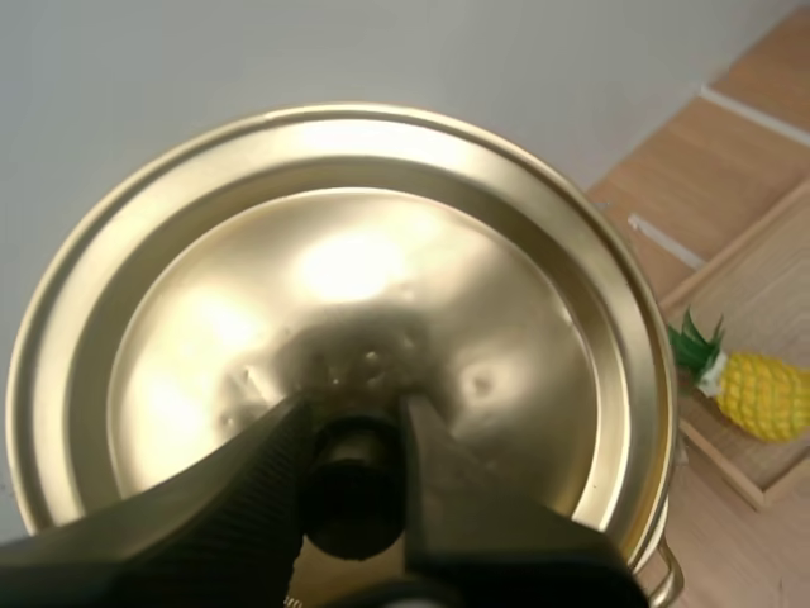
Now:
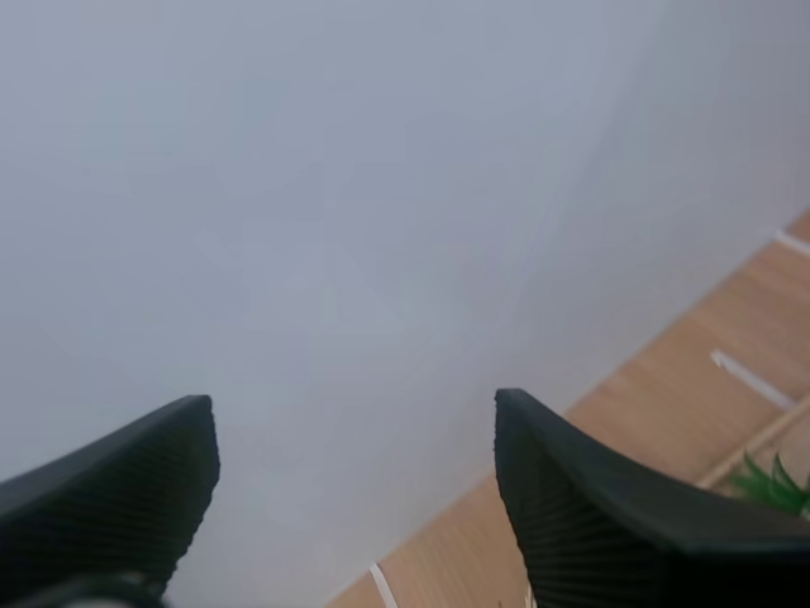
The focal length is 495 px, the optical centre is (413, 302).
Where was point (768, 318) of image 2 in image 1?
[687, 178]
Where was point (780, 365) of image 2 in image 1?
[695, 225]
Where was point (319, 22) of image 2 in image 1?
out of view
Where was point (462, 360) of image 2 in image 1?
hidden
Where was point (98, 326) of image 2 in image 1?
out of view
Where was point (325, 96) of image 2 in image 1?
out of view
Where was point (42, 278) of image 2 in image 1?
out of view
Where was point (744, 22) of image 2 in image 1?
out of view
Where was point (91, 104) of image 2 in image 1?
out of view
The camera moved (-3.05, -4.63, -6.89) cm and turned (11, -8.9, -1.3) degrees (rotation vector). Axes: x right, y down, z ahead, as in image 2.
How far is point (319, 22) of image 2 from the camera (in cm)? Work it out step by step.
In image 1: out of view, so can't triangulate
Depth by eye ≈ 24.1 cm
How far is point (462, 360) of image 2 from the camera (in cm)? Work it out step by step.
In image 1: hidden, so can't triangulate
Depth by eye ≈ 42.4 cm
